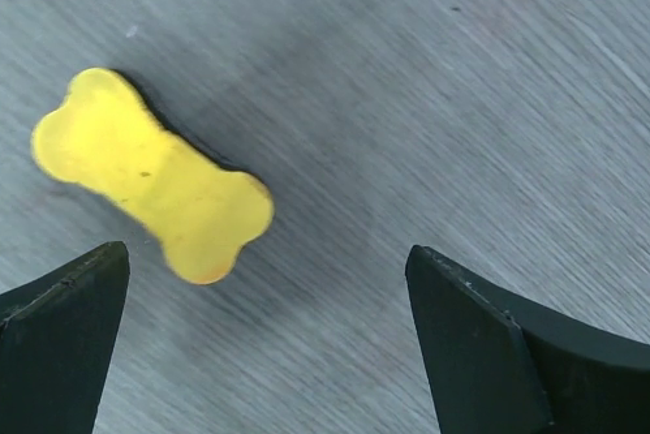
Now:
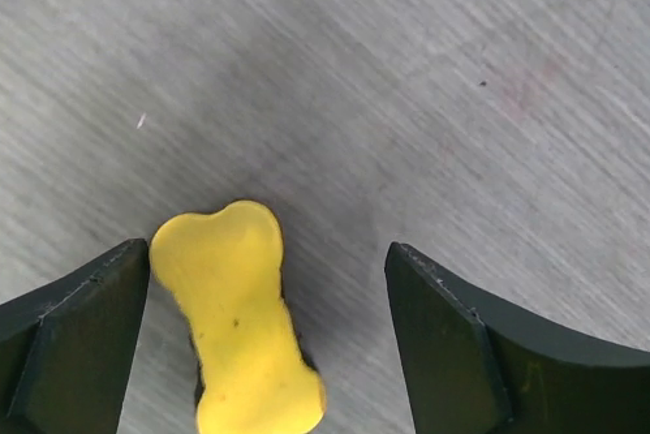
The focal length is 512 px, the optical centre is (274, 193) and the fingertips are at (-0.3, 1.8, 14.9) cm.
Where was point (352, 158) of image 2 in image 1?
[327, 74]
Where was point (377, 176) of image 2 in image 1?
[350, 93]
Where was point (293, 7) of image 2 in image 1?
out of view
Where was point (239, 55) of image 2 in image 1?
out of view
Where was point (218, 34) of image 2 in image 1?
out of view
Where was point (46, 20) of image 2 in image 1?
out of view
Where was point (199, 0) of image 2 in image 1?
out of view
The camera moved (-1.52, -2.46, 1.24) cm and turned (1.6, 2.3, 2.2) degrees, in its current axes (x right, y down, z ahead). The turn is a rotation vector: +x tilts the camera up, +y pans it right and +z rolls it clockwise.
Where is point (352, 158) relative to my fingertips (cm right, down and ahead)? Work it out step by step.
Same point in image 1: (327, 74)
Lens distortion: small
With the camera's turn undone = (327, 74) rotated by (-1.6, -2.3, -2.2) degrees = (302, 88)
Shift in y = 88 - 158 = -70 px
Pixels from centre = 88 - 193 = -105 px
Depth = (focal length × move down - pixels from centre × move ahead) / shift = (512 × (-2.46) - (-105) × 1.24) / (-70) = (-1259.52 - (-130.2)) / (-70) = -1129.32 / (-70) = 16.1 cm
Right of the camera = (x - centre x) × depth / focal length = (352 - 274) × 16.1 / 512 = 2.5 cm
Down from the camera = (y - centre y) × depth / focal length = (158 - 193) × 16.1 / 512 = -1.1 cm
From the fingertips = (right, down, depth) - fingertips = (2.5, -1.1, 16.1) - (-0.3, 1.8, 14.9) = (2.8, -2.9, 1.2) cm
Would closing now pinch that exact spot? no
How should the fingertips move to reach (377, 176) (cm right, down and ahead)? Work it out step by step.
Same point in image 1: (350, 93)
Lens distortion: small
With the camera's turn undone = (350, 93) rotated by (-1.6, -2.3, -2.2) degrees = (325, 106)
Shift in y = 106 - 176 = -70 px
Pixels from centre = 106 - 193 = -87 px
Depth = (focal length × move down - pixels from centre × move ahead) / shift = (512 × (-2.46) - (-87) × 1.24) / (-70) = (-1259.52 - (-107.88)) / (-70) = -1151.64 / (-70) = 16.5 cm
Right of the camera = (x - centre x) × depth / focal length = (377 - 274) × 16.5 / 512 = 3.3 cm
Down from the camera = (y - centre y) × depth / focal length = (176 - 193) × 16.5 / 512 = -0.5 cm
From the fingertips = (right, down, depth) - fingertips = (3.3, -0.5, 16.5) - (-0.3, 1.8, 14.9) = (3.6, -2.3, 1.6) cm
Would closing now pinch that exact spot? no
